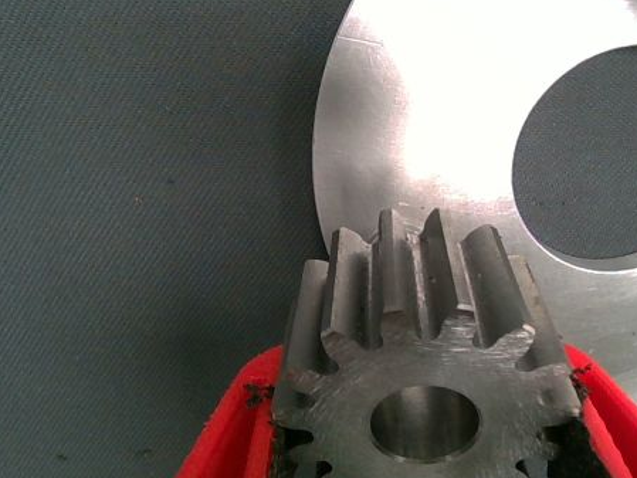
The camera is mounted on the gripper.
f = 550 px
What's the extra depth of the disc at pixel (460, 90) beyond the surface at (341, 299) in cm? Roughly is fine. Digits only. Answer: 4
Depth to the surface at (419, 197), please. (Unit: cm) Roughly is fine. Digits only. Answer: 12
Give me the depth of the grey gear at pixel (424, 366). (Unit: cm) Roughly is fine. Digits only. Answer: 7
